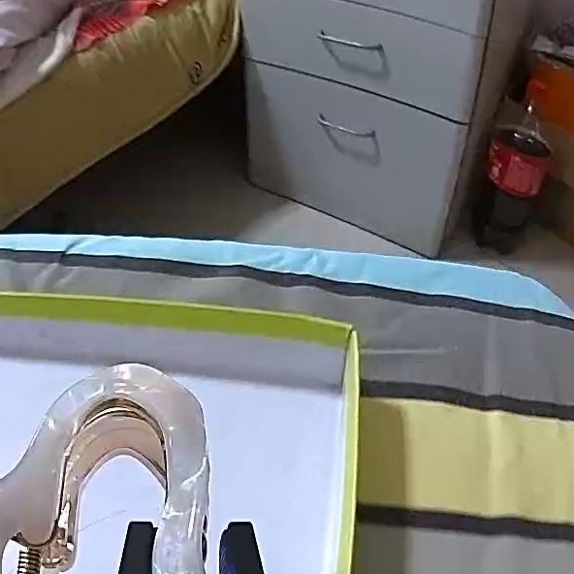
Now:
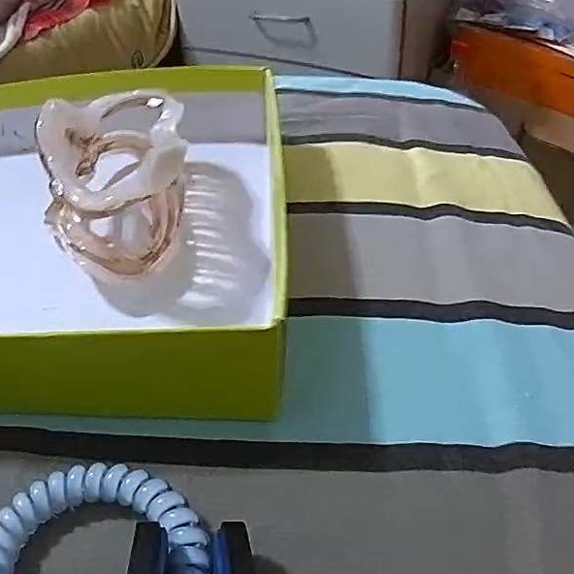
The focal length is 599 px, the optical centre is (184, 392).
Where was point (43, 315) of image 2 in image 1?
out of view
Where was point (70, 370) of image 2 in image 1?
out of view
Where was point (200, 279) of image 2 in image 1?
out of view
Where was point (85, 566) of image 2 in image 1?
out of view
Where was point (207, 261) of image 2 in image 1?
out of view
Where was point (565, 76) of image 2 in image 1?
out of view
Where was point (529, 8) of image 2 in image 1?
out of view
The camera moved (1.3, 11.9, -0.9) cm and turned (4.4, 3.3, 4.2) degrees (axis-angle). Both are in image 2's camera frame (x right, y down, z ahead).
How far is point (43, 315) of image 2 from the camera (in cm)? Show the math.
Match in image 1: out of view, so can't triangulate
Depth ≈ 18.1 cm
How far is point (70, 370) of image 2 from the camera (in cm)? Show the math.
Match in image 1: out of view, so can't triangulate
Depth ≈ 14.0 cm
